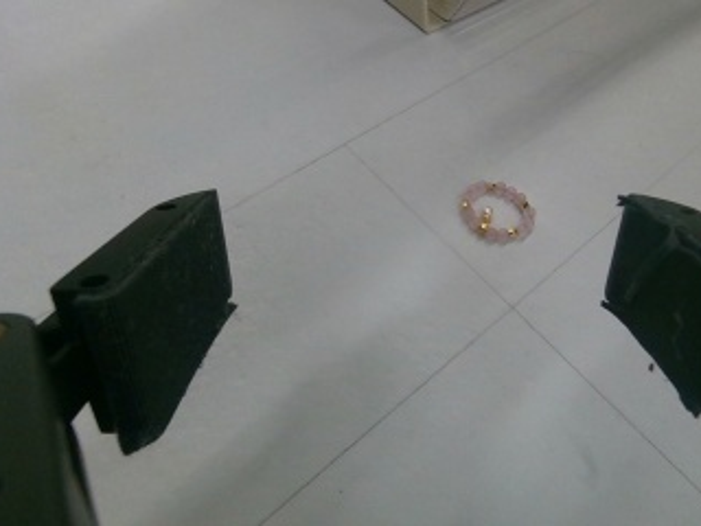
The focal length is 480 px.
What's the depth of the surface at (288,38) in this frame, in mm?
~228 mm.
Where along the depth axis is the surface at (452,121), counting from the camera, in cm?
~19.7 cm.
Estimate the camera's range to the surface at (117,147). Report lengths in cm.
~19.7 cm.
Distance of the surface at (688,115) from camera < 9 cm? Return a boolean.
False
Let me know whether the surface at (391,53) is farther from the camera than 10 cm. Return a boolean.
True
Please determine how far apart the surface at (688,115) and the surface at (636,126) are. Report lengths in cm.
~2.8 cm.
